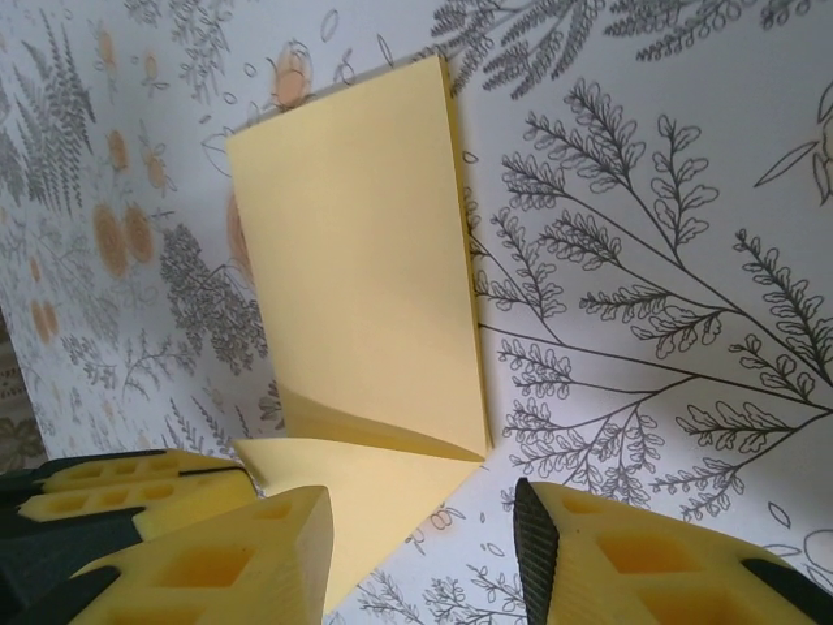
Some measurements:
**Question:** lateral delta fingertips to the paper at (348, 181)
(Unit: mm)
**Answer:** Close to 21 mm to the left.

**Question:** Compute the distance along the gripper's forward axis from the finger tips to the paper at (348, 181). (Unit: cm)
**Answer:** 7.4 cm along the approach axis.

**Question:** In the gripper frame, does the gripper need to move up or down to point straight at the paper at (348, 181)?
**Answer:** Shift up.

